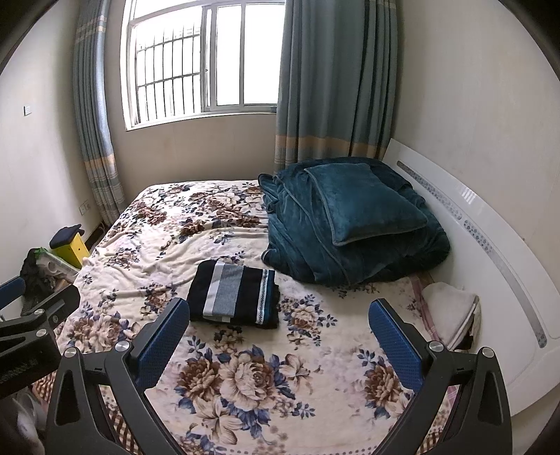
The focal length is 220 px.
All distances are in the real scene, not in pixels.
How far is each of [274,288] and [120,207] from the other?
1.766 m

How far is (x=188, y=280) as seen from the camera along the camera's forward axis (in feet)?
2.584

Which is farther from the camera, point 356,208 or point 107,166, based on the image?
point 107,166

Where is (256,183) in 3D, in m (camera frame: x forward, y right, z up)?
(1.449, -0.190, 0.359)

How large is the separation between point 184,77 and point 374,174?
165.8 cm

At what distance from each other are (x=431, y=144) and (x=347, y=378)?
1276 millimetres

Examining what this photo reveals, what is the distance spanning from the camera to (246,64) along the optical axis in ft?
4.013

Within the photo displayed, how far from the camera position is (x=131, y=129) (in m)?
1.295

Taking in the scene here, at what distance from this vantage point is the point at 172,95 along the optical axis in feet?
4.460

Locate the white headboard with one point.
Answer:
(490, 245)

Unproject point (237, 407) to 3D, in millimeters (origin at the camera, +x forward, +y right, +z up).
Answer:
(444, -129, -475)

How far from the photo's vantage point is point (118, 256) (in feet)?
2.742

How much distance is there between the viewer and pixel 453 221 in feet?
2.638

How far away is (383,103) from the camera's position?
1270 mm

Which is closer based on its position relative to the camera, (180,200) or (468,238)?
(468,238)

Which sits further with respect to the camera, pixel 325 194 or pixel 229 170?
pixel 229 170

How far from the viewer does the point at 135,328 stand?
22.53 inches

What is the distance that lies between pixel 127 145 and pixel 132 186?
39.2 cm

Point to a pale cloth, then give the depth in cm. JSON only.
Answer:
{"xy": [447, 311], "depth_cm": 62.6}
